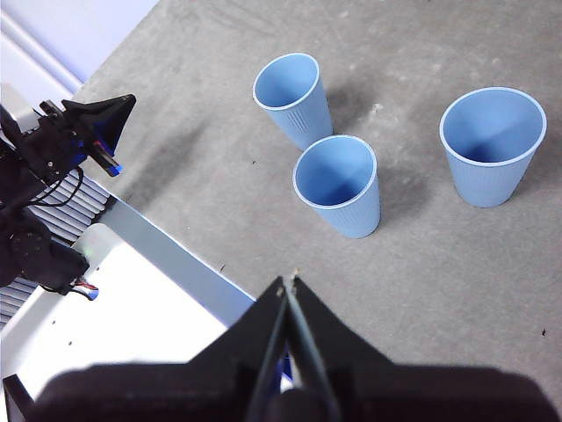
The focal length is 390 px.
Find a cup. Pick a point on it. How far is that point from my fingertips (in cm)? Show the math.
Where the fingertips would meet: pixel (287, 286), depth ≈ 13.4 cm
Cup: pixel (290, 92), depth ≈ 51.0 cm
Ahead = object depth - fingertip depth = 51.0 - 13.4 = 37.6 cm
Right of the fingertips ≈ 0.3 cm
Down from the fingertips ≈ -17.7 cm
Distance = √(ahead² + right² + down²) = √(37.6² + 0.3² + (-17.7)²) = 41.6 cm
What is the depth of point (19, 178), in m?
0.44
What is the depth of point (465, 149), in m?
0.41
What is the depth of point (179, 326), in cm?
49.3
